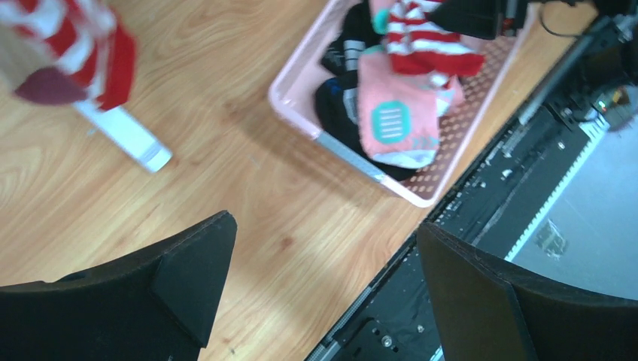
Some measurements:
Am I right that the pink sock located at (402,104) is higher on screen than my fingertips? Yes.
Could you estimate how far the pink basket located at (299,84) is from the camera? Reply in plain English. I'd estimate 401 mm.
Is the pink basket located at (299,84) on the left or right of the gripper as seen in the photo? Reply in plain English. Left, judging by the image.
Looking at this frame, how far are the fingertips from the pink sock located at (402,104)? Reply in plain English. Roughly 272 mm.
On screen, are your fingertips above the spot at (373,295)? Yes.
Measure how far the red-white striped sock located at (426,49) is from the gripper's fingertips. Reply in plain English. 276 mm away.
